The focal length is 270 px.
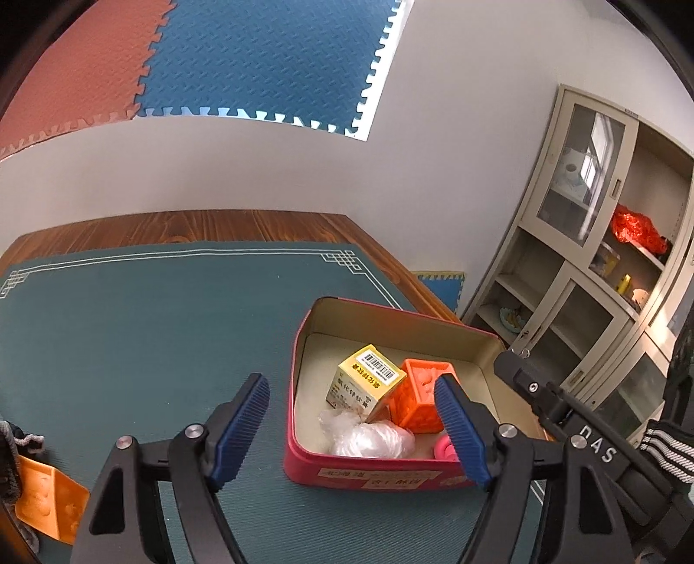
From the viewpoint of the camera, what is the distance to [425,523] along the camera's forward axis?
6.38 inches

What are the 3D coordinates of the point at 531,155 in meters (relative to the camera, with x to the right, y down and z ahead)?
(0.860, -0.715, 0.900)

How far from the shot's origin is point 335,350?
300 mm

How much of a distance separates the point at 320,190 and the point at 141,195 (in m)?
0.46

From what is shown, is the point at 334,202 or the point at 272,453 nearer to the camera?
the point at 272,453

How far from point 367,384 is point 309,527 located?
12.5 centimetres

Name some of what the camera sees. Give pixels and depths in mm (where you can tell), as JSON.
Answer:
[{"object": "orange cube", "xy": [423, 399], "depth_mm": 209}, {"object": "cabinet", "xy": [586, 260]}, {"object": "yellow box", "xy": [367, 378], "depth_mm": 210}, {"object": "red tin", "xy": [373, 471], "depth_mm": 156}, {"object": "clear plastic bag", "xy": [369, 436]}, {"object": "green mat", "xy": [152, 326], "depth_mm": 245}]

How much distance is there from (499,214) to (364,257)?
91.3 cm

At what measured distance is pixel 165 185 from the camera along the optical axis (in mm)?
457

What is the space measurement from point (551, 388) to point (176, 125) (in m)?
0.71

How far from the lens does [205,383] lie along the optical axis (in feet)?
0.71

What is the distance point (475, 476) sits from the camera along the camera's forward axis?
0.06m

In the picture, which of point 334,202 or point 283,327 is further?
point 334,202

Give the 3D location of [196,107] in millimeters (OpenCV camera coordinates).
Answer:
(-341, -441, 396)

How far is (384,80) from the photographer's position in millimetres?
513

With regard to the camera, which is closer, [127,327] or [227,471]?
[227,471]

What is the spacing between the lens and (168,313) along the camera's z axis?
0.27 m

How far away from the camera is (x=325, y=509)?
0.16 meters
